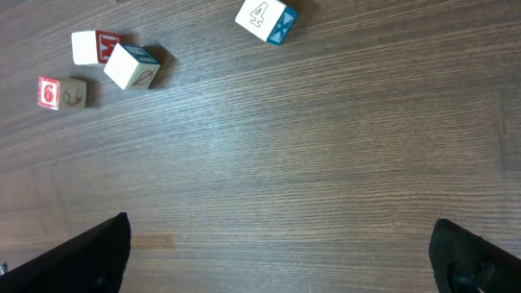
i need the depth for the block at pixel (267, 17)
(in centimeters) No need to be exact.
~23 cm

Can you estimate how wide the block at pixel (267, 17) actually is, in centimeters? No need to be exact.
~4 cm

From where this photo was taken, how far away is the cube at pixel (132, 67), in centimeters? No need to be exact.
~27 cm

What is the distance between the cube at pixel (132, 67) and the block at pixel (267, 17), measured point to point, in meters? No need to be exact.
~0.13 m

